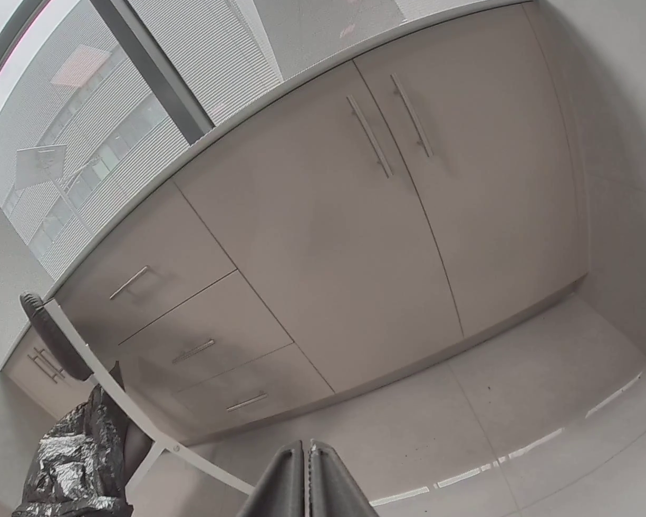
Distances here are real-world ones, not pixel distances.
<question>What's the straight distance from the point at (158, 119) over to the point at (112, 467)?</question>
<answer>1.045 metres</answer>
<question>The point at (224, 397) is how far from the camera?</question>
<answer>0.691 metres</answer>
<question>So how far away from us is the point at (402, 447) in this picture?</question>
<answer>0.578 metres</answer>
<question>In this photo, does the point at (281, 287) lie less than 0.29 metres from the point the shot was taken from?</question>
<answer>No</answer>
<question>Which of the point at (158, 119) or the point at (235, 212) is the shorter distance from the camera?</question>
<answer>The point at (235, 212)</answer>
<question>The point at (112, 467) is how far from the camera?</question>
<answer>0.326 metres</answer>
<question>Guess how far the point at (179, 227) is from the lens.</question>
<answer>0.494 metres</answer>
